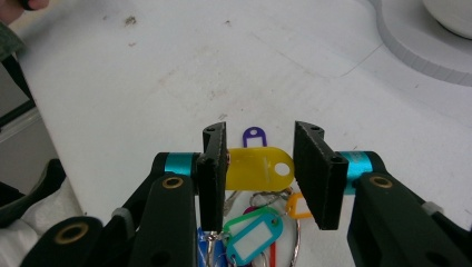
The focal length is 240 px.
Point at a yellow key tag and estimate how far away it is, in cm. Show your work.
Location: (261, 169)
Endpoints: (259, 147), (259, 190)
Size in the image = 190 - 147 = 43 px
Real size ≈ 2.1 cm
Distance = focal length · real size / size in the image = 240 · 2.1 / 43 = 11.7 cm
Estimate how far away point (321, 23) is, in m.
0.286
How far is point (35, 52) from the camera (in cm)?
37.3
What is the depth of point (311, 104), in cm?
23.9
